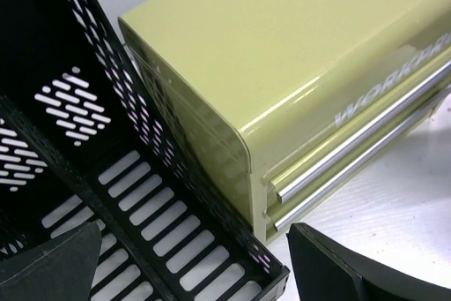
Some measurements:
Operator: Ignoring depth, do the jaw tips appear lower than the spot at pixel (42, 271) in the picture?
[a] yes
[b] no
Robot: b
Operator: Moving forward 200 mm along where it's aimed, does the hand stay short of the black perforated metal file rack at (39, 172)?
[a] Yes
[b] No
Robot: b
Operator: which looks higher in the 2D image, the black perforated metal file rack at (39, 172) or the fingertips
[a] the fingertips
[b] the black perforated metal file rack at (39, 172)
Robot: b
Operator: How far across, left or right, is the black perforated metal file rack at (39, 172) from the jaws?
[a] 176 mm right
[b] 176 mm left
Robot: b
